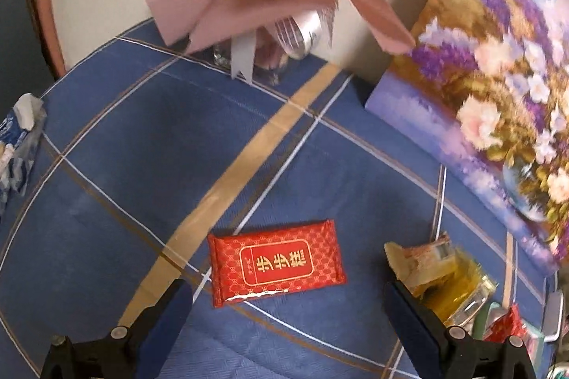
Edge to edge, the red packet near (281, 261) spans 54 millimetres.
The image puts the red packet near (281, 261) at a depth of 199 millimetres.
